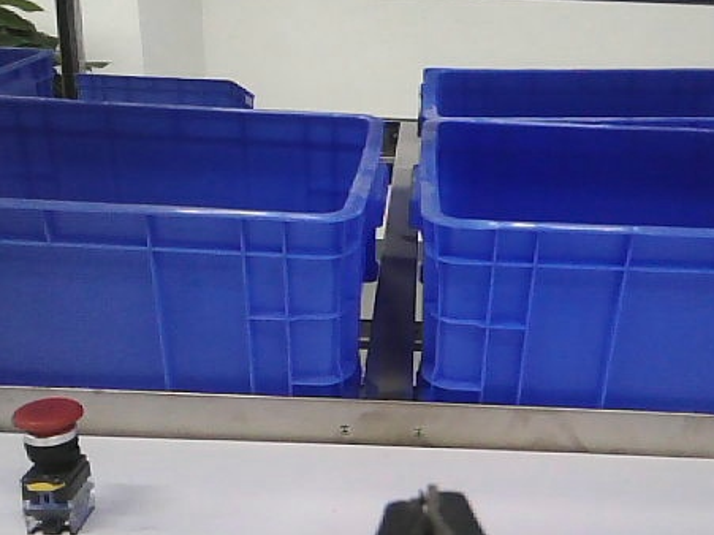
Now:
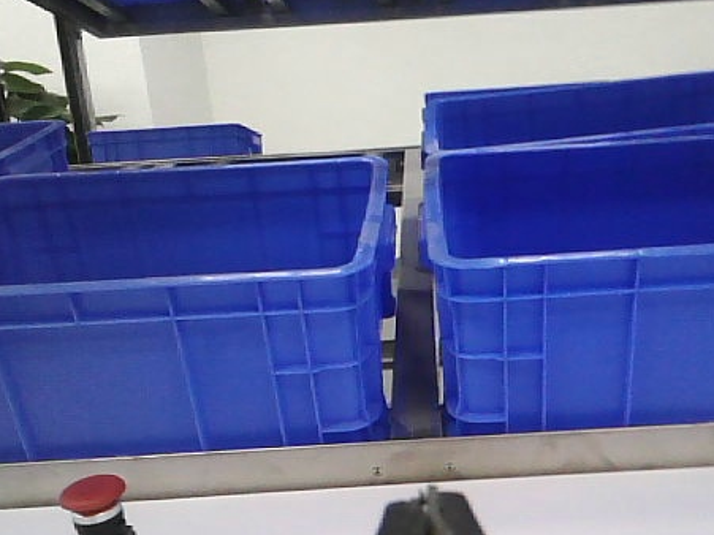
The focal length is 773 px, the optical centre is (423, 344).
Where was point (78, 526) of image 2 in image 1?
[29, 447]
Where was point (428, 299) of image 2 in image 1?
[411, 268]
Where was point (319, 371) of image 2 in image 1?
[295, 319]
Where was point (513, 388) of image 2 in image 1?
[492, 358]
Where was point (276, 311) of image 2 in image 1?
[258, 252]
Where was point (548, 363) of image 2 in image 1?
[530, 335]
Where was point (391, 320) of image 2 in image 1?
[372, 285]
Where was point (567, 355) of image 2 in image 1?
[550, 329]
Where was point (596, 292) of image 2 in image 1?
[586, 266]
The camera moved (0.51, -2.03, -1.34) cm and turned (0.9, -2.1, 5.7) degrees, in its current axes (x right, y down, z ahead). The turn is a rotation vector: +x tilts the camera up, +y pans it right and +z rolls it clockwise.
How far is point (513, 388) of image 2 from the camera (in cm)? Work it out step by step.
In image 1: (492, 358)
Lens distortion: small
With the camera's turn undone = (492, 358) rotated by (-0.9, 2.1, -5.7) degrees = (522, 362)
Shift in y = 362 - 388 = -26 px
Pixels from centre = 362 - 344 = 18 px
Depth = (focal length * move down - pixels from centre * move ahead) / shift = (773 * (-2.03) - 18 * (-1.34)) / (-26) = (-1569.19 - (-24.12)) / (-26) = -1545.07 / (-26) = 59.4 cm
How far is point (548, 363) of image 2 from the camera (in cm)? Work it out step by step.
In image 1: (530, 335)
Lens distortion: small
With the camera's turn undone = (530, 335) rotated by (-0.9, 2.1, -5.7) degrees = (558, 335)
Shift in y = 335 - 363 = -28 px
Pixels from centre = 335 - 344 = -9 px
Depth = (focal length * move down - pixels from centre * move ahead) / shift = (773 * (-2.03) - (-9) * (-1.34)) / (-28) = (-1569.19 - 12.06) / (-28) = -1581.25 / (-28) = 56.5 cm
